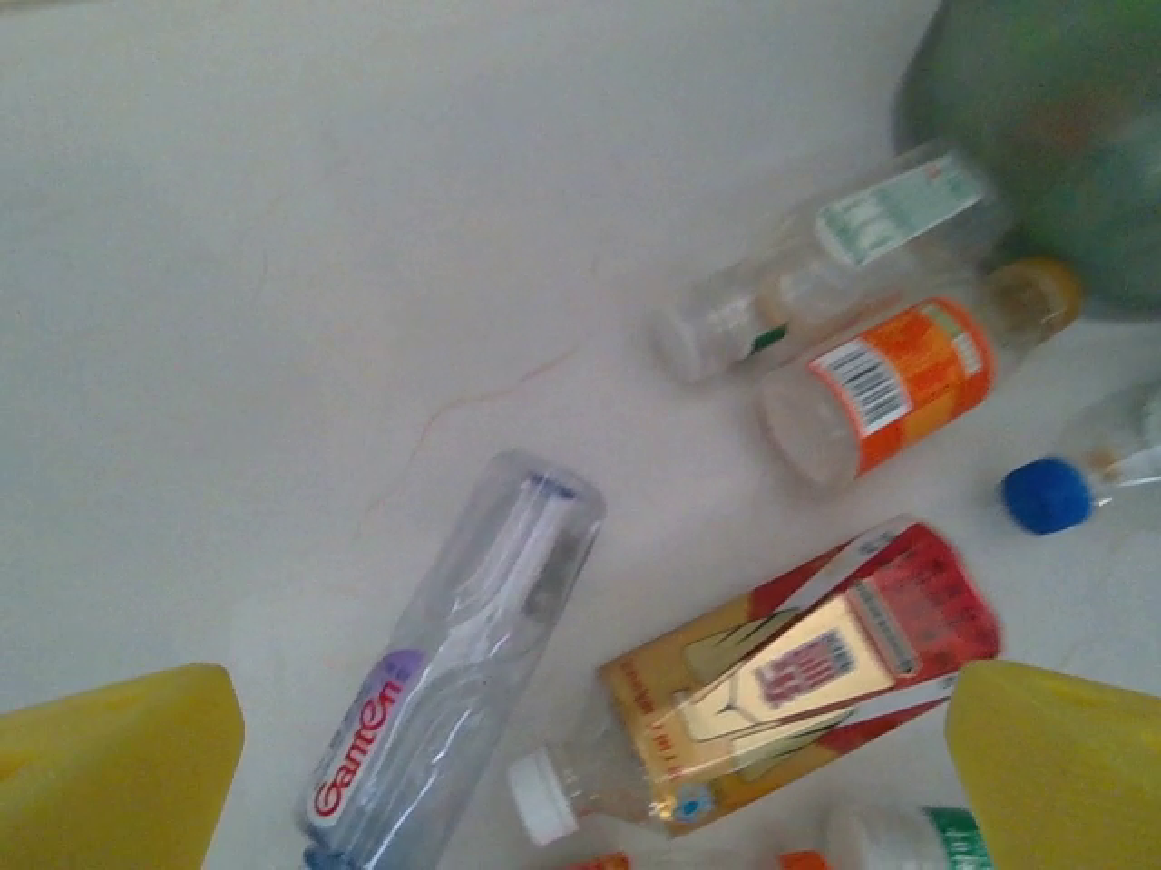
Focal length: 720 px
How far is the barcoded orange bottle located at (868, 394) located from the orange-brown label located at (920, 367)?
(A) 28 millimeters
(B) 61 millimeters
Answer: (A)
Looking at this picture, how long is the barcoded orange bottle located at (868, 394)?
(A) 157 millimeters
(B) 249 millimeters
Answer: (A)
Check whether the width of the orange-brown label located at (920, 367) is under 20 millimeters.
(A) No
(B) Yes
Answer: (A)
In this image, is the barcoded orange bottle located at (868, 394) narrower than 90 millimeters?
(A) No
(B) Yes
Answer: (B)
